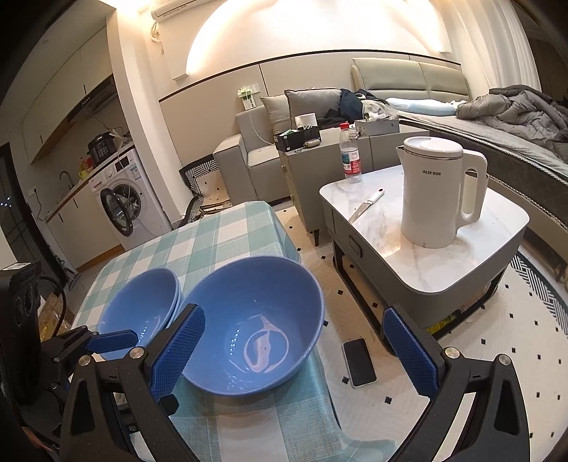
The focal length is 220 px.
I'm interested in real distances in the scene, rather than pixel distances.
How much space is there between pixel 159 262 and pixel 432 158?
66.0cm

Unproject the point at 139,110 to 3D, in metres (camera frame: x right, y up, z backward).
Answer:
(-1.214, 1.067, -1.131)

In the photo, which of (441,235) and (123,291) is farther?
(441,235)

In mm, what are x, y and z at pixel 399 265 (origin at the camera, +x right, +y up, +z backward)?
(218, -39, -414)

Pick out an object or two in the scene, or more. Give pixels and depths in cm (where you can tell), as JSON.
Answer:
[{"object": "phone", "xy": [358, 362], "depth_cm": 58.9}, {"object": "low marble side table", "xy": [424, 252], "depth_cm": 41.8}, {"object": "knife", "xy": [366, 205], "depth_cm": 61.2}, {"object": "white kettle", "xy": [436, 192], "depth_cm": 34.8}, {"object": "water bottle", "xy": [349, 156]}]

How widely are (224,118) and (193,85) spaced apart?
49.9 centimetres

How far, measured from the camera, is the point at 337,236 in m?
0.745

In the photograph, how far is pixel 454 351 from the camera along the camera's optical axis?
6.1 cm

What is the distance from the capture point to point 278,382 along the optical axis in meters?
0.143

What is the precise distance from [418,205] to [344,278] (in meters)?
0.531

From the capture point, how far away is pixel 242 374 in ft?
0.675

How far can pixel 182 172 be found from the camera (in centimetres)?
186.5

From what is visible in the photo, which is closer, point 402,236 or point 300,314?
point 300,314

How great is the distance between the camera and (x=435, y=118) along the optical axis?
115.9cm

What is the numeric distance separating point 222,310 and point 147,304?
0.158 metres

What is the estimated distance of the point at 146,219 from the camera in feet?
5.155

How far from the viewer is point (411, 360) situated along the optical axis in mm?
74
